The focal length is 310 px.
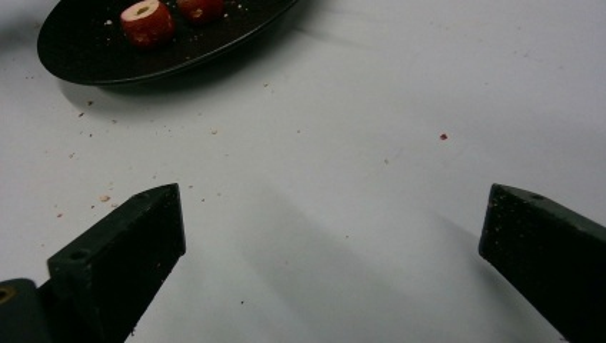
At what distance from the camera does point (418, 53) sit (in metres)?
0.162

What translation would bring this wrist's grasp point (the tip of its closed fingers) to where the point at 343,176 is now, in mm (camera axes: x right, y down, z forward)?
(8, -4, 18)

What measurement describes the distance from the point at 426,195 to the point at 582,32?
0.117 metres

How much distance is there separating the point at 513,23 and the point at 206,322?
19.9cm

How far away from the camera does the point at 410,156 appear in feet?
0.422

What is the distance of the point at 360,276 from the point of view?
0.106 metres

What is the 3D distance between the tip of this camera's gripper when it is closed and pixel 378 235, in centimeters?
2.5

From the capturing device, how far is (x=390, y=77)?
0.513 ft

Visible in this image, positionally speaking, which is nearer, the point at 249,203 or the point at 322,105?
the point at 249,203

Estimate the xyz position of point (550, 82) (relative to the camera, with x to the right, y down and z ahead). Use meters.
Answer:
(0.108, -0.039, 0.134)

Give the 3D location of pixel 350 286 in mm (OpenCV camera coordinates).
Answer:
(16, 39, 105)

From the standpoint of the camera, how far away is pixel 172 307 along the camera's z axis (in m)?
0.114

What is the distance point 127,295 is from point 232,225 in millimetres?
65

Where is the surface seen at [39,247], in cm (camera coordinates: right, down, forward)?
(-12.1, 3.5, 14.1)

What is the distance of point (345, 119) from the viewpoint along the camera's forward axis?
14.7 centimetres

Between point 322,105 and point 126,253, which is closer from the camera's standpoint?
point 126,253

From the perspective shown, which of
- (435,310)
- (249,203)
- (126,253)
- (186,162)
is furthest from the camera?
(186,162)

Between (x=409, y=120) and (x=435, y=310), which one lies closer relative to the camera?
(x=435, y=310)

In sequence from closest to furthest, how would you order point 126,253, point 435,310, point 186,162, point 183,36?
point 126,253, point 435,310, point 186,162, point 183,36

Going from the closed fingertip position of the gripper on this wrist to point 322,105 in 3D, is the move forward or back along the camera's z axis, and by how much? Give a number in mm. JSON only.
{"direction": "forward", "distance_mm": 43}

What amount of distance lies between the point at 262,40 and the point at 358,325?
17.1 cm

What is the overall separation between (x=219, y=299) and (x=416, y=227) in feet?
0.248

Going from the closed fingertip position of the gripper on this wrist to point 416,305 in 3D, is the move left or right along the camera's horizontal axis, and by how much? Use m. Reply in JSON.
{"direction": "right", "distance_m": 0.027}

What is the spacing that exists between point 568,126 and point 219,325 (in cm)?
15.1

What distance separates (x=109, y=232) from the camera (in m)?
0.063

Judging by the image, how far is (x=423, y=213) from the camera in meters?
0.114

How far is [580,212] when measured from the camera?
10.3 cm
